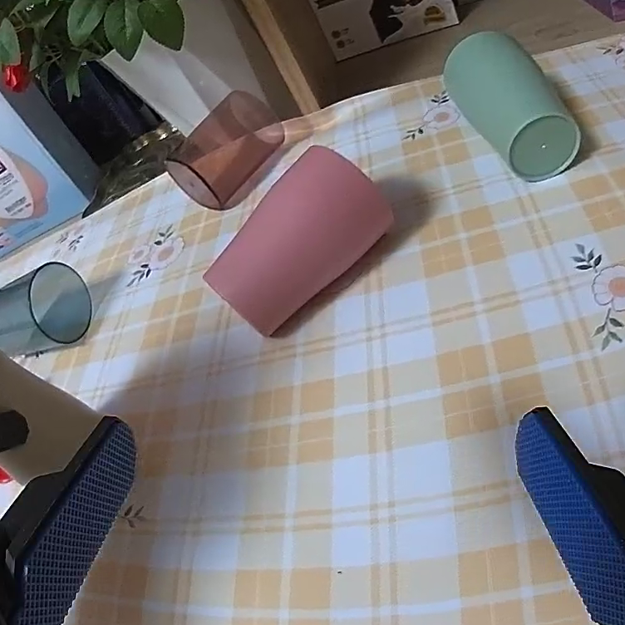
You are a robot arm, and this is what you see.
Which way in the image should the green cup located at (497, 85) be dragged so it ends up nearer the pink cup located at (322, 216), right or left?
Left.
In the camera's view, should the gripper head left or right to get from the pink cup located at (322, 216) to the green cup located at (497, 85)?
Right.
